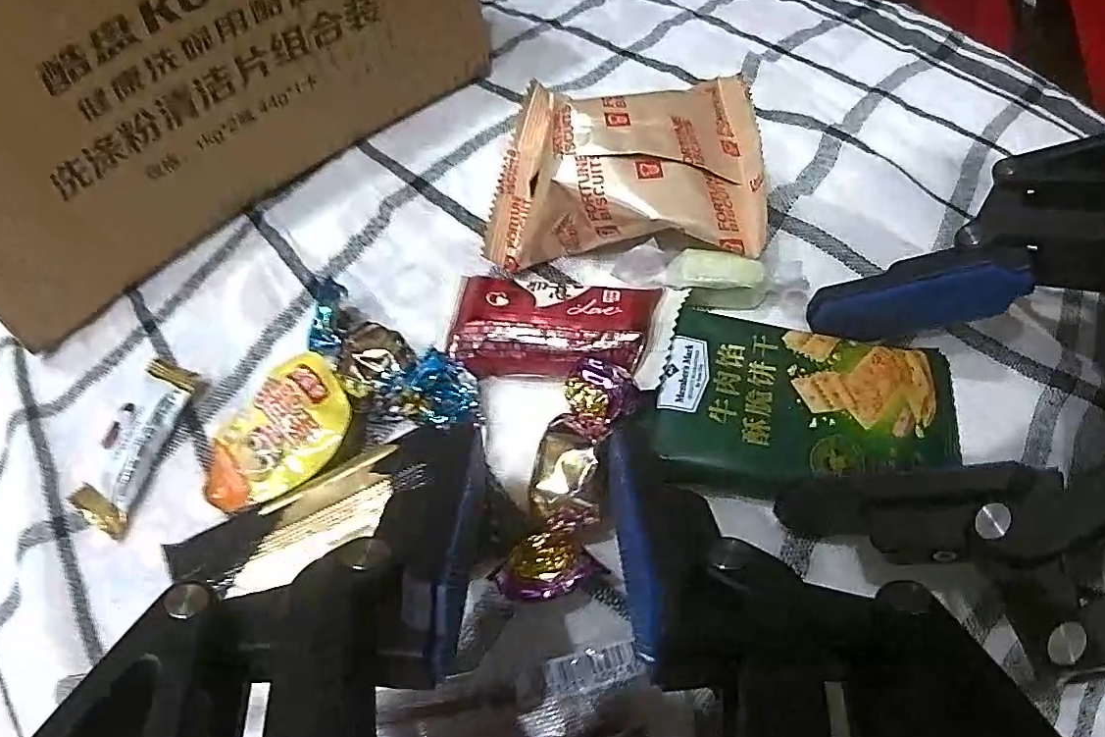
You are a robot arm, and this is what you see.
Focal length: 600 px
Determine if the red candy sits right or left of the green cracker bag at (x=756, y=407) in the picture. left
Fingers open to 0.46 inches. Is the red candy too wide for them? yes
